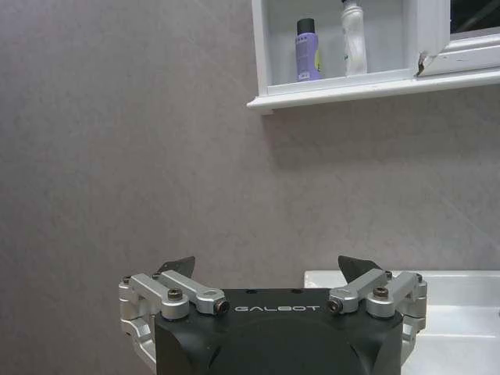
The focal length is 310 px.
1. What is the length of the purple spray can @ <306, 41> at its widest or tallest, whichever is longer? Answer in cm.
11.6 cm
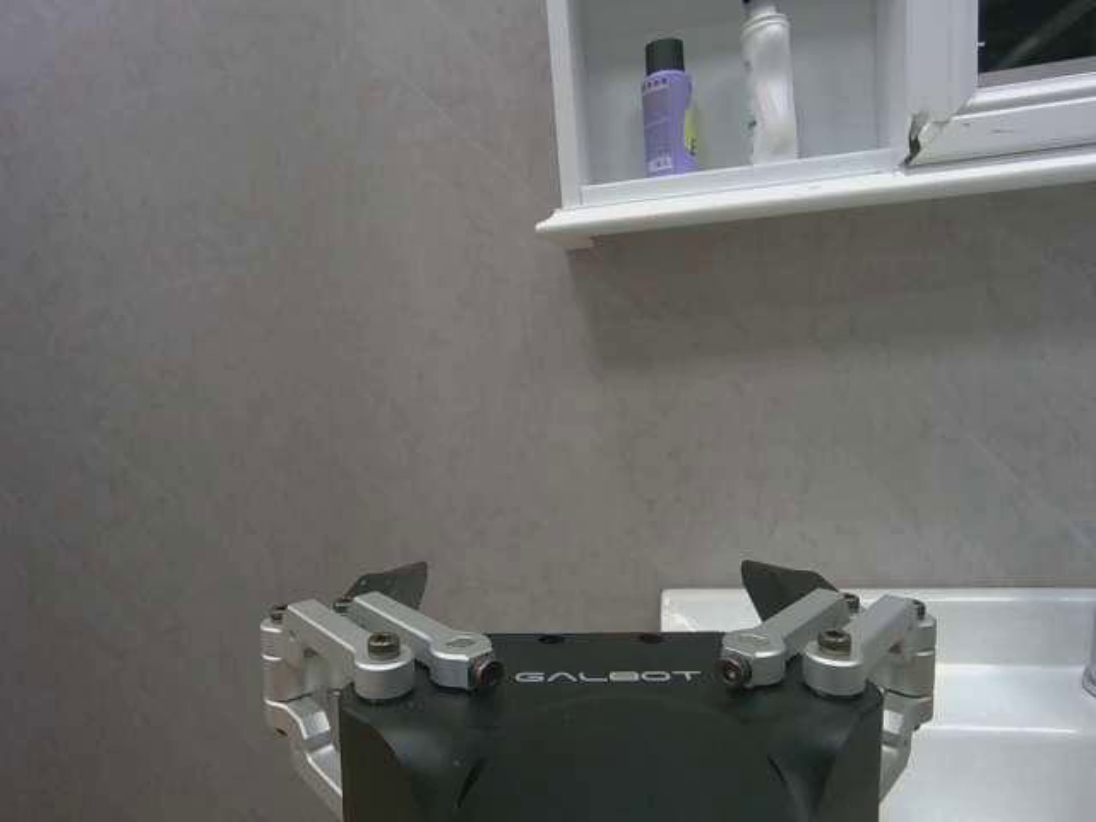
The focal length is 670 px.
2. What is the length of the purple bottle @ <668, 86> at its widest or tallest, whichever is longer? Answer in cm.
11.6 cm
